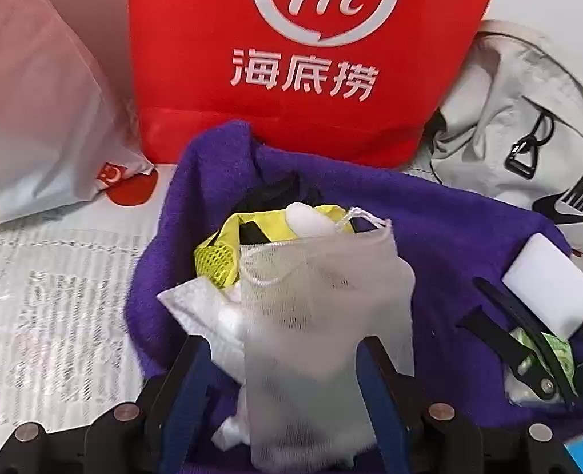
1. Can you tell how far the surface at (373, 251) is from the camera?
0.160 metres.
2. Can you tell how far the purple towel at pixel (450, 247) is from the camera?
0.268 metres.
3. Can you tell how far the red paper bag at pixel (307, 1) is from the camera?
0.169 metres.
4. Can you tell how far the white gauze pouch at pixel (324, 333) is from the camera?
0.151 metres.
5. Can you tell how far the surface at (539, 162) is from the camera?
0.250 metres.
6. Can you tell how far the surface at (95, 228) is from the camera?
0.214 metres.
